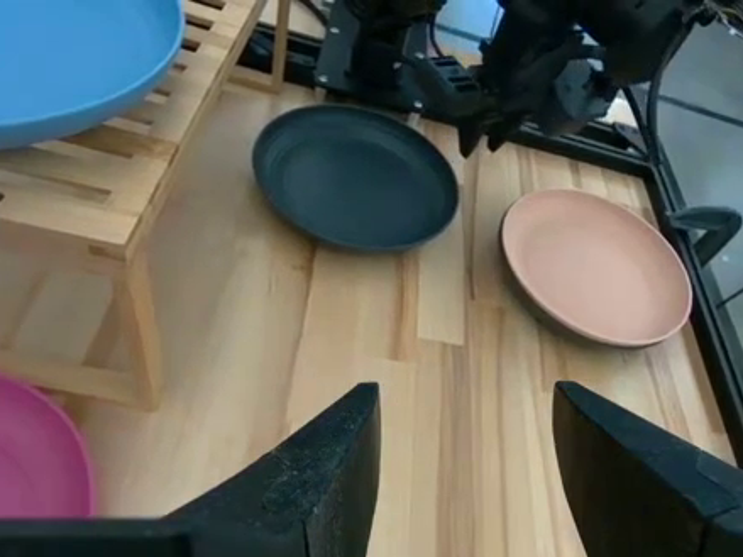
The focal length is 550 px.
If you want to line up with the blue plate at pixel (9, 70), is it a left or a right move? left
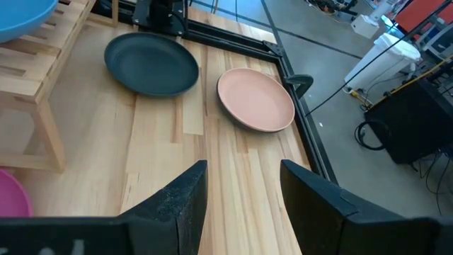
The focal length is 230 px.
If you want to line up with the blue plate at pixel (24, 13), is it a left or a right move? left
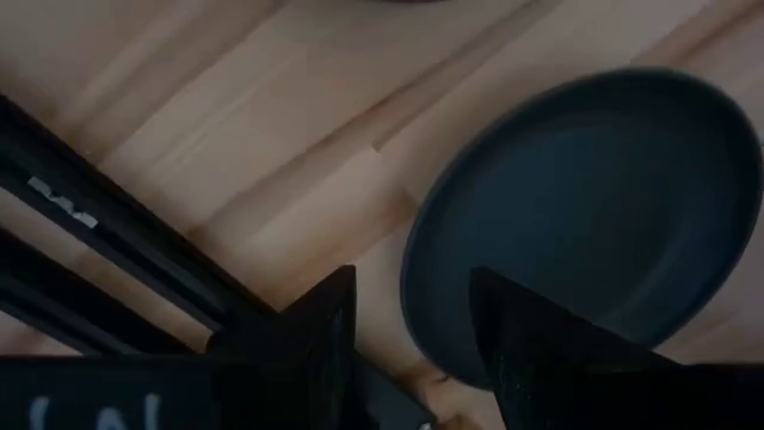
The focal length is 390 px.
If you want to line up with the black plate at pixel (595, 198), is it a left or a right move? right
